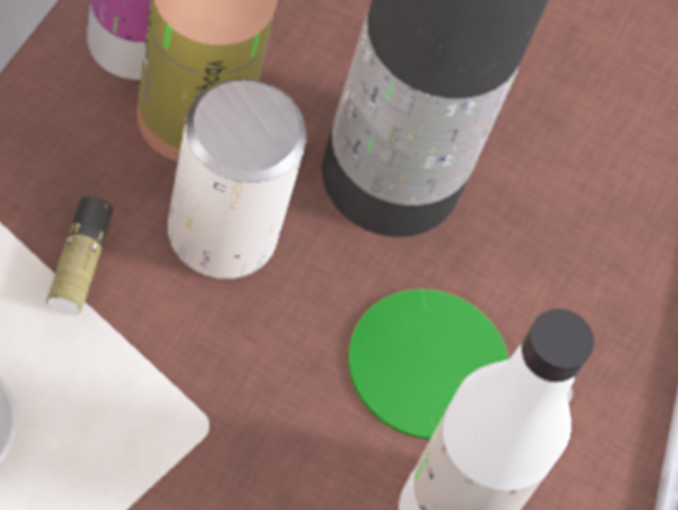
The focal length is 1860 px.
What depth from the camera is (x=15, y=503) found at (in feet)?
3.32

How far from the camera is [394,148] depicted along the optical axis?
105.1cm

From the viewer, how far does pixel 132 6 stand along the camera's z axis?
109.0 cm

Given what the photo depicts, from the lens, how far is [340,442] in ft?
3.49

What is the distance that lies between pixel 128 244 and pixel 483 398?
0.28 m

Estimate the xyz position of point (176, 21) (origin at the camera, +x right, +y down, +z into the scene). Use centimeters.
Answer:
(-8.9, -12.8, 101.7)

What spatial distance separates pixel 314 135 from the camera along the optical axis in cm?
115.9

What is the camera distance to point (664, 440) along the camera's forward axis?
1.10 m

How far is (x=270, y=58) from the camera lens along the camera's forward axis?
1.18 meters

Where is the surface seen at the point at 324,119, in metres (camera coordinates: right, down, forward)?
(-0.009, -0.085, 1.166)

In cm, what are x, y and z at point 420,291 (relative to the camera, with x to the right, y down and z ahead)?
(4.9, 2.2, 111.5)

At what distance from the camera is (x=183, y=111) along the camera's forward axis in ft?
3.56

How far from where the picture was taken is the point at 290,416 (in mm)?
1066
